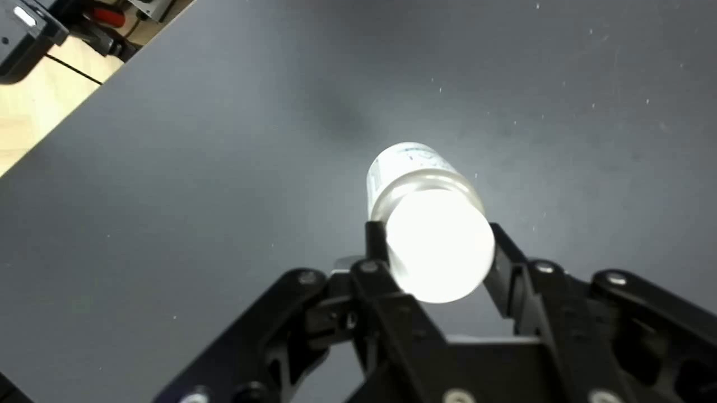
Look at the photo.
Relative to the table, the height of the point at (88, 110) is 0 millimetres.
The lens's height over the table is 427 millimetres.
